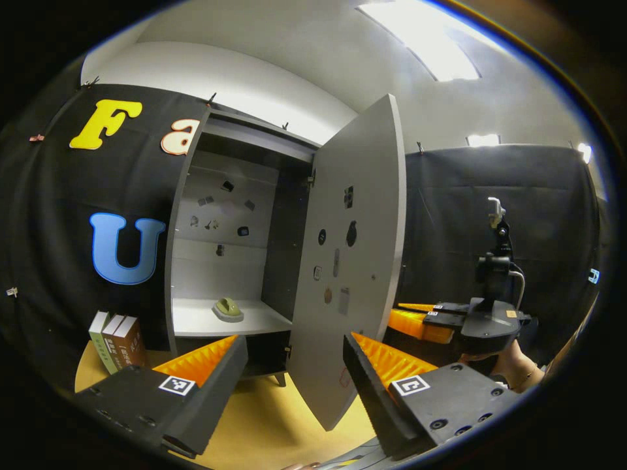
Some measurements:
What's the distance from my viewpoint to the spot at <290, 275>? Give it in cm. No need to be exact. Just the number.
64
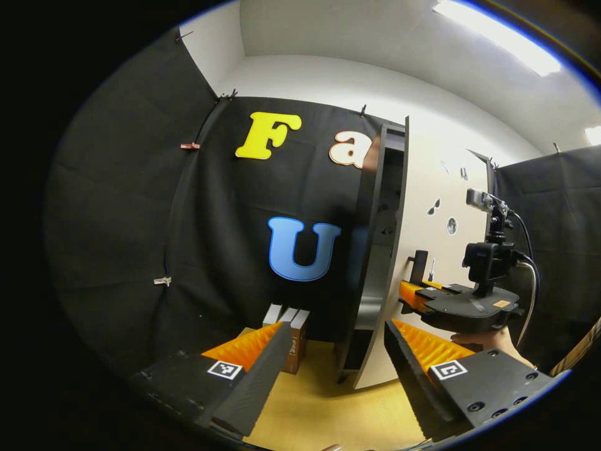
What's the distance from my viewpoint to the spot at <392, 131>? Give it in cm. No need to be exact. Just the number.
49
